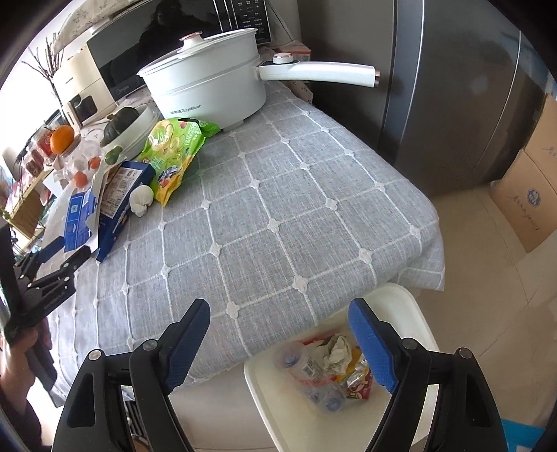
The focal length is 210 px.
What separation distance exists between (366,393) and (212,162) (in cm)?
52.7

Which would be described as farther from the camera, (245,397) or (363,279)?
(245,397)

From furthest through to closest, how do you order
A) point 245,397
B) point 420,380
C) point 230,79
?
point 245,397 > point 230,79 > point 420,380

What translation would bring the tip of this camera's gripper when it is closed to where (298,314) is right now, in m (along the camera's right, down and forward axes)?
(0.016, 0.027, 0.060)

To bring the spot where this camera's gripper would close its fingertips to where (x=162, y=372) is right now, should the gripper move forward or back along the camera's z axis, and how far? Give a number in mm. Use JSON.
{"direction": "back", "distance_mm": 70}

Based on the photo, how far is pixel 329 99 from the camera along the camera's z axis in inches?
21.87

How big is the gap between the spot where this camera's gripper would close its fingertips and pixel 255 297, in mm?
78

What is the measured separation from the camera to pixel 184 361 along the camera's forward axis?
75mm

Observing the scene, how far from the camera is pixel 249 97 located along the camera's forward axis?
0.315m

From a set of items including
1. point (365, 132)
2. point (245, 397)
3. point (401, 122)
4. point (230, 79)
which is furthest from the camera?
point (365, 132)

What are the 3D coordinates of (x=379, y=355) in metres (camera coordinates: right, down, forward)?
(0.040, 0.045, 0.072)

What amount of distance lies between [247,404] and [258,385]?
29.0cm

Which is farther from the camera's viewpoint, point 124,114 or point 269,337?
point 124,114

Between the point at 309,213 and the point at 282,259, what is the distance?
0.206ft

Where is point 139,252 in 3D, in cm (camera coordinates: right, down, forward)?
(-19.3, 1.1, 25.0)

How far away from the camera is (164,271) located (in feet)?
0.751

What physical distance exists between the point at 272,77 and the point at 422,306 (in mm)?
604

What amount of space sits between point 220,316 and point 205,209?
0.459 ft

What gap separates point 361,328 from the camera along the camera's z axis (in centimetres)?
9.3

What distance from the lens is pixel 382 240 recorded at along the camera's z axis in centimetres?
20.7

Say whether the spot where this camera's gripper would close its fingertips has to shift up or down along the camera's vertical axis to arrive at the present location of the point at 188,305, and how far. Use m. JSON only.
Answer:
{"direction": "down", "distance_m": 0.028}

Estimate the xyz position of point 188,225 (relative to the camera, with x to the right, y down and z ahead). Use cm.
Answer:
(-11.7, -2.5, 25.7)

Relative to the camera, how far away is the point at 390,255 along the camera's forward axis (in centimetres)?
19.9

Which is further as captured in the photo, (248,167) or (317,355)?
(317,355)

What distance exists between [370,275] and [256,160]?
0.221 meters

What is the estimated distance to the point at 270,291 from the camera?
202 millimetres

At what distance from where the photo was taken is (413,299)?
0.223 m
